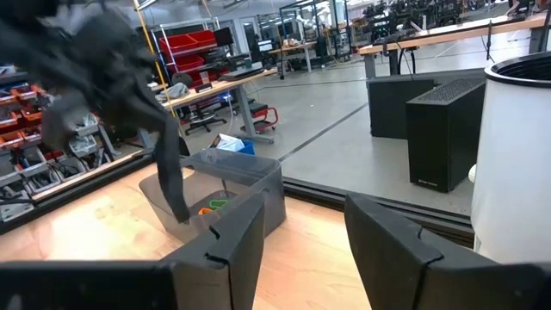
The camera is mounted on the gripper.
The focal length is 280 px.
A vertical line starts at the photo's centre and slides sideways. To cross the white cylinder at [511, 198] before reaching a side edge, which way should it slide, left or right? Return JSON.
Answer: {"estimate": "right"}
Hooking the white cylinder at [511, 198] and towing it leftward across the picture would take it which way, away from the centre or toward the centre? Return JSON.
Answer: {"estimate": "toward the centre"}
